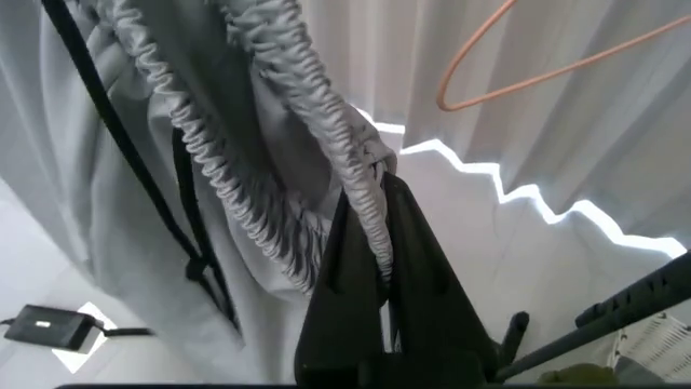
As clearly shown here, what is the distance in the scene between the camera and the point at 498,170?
1.276 meters

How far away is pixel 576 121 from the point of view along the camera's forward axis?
3.185 feet

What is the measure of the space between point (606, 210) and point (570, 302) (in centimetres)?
34.0

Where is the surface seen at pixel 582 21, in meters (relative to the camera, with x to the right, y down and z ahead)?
(0.567, -0.409, 0.805)

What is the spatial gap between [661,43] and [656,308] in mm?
643

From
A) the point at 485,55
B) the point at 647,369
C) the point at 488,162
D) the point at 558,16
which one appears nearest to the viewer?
the point at 647,369

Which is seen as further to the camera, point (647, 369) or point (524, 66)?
point (524, 66)

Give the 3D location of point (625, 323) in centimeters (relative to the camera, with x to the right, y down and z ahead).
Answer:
(39.3, 17.7, 47.2)

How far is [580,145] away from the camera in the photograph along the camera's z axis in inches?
39.75

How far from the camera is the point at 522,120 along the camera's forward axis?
3.546ft

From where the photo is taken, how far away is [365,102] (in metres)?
1.455

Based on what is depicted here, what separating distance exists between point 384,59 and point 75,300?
1273 millimetres

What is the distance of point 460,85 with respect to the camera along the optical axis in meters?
1.133

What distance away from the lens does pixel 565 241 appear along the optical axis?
1.125 metres

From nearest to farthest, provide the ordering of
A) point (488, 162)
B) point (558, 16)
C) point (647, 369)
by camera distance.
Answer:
1. point (647, 369)
2. point (558, 16)
3. point (488, 162)

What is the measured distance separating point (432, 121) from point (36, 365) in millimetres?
1436

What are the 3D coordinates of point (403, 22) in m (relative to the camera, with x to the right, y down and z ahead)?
(0.198, -0.550, 1.103)

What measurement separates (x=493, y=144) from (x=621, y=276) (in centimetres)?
55.9

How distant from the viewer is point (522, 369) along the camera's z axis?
0.752 meters

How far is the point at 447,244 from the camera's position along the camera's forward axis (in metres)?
1.168

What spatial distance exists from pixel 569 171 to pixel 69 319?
5.079ft

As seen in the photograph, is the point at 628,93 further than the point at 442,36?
No

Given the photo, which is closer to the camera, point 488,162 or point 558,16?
point 558,16
